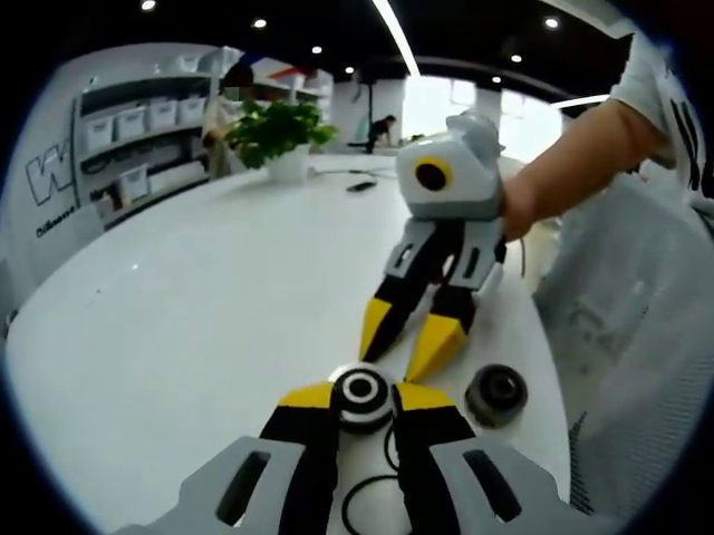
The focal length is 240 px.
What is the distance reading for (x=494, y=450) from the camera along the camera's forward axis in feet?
0.151

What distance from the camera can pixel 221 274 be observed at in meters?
0.251

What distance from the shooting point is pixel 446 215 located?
177 mm

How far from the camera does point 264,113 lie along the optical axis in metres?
0.564

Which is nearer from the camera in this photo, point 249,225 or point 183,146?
point 249,225

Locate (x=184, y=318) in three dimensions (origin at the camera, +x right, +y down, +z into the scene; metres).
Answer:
(-0.176, 0.044, 0.185)

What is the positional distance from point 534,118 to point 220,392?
564.7cm

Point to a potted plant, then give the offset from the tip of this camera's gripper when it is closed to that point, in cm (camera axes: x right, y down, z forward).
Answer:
(276, 127), offset (-25.5, -48.8, 45.2)

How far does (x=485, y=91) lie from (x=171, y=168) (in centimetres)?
534.5

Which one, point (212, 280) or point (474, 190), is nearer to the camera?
point (474, 190)

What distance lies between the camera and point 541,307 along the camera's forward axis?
0.218m

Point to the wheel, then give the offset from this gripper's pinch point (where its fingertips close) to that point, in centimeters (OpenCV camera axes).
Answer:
(363, 392), offset (-0.3, 0.7, 0.4)

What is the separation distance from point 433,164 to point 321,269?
0.164 metres

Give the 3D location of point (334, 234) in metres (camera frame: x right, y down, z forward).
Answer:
(-0.041, -0.058, 0.341)

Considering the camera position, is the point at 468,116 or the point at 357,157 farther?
the point at 357,157

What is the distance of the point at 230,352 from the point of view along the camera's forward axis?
0.158 meters

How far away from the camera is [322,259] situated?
282 mm

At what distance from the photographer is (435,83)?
347.3 centimetres

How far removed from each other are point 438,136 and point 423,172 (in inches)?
1.18
